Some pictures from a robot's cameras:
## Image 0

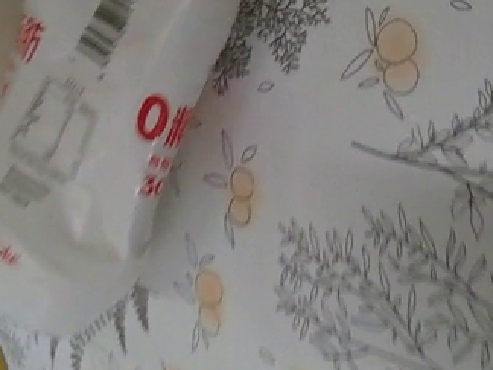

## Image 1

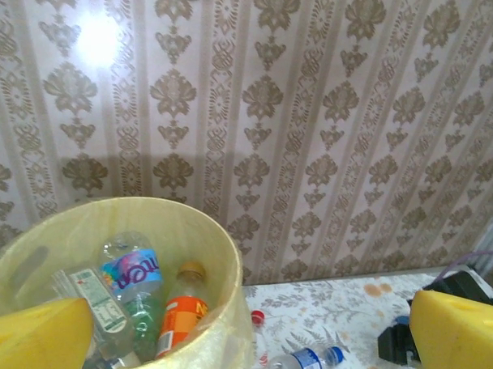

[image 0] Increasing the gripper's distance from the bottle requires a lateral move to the right.
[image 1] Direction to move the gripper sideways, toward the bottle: left.
